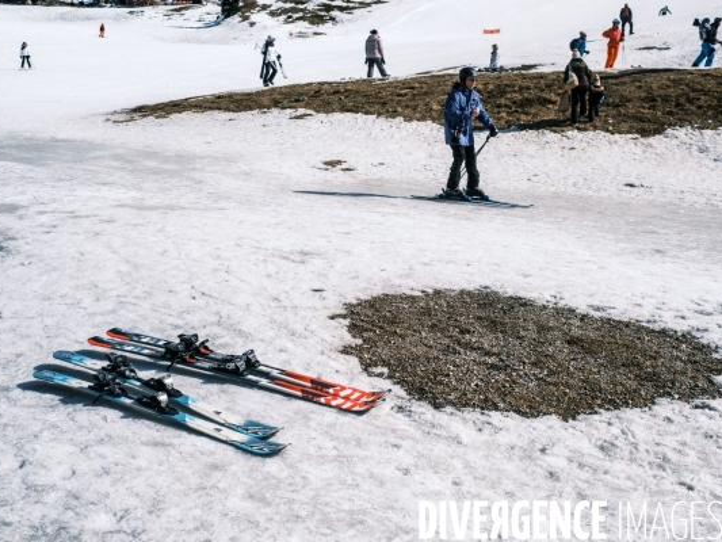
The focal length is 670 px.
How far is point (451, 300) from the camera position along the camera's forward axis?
281 inches

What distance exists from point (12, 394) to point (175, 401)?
1272 mm

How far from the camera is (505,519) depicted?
3.74 metres

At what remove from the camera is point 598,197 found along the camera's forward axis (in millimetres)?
14848

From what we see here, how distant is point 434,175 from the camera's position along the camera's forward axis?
16.7m

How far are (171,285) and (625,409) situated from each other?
15.8ft

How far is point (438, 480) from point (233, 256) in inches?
199

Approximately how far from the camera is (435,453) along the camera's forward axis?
4.38 m

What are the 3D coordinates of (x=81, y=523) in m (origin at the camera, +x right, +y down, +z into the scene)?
(-1.49, 1.35, 3.58)

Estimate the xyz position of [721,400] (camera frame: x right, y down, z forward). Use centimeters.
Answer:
(275, 99, 508)

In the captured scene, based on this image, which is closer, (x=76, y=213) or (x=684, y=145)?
(x=76, y=213)

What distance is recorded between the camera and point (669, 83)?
2170 cm

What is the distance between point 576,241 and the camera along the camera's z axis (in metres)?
10.3

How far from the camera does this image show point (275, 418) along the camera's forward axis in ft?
15.7

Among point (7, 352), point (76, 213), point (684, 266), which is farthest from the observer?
point (76, 213)

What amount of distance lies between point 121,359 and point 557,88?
20.4m

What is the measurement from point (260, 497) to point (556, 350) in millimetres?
3113

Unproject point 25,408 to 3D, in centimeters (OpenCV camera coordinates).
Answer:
(-240, 98, 479)

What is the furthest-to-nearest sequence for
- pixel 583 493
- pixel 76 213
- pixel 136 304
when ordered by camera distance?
pixel 76 213 > pixel 136 304 > pixel 583 493

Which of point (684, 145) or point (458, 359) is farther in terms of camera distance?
point (684, 145)

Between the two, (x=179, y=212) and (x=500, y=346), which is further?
(x=179, y=212)

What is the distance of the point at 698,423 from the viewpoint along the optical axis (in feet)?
15.7

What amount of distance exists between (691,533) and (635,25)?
164ft
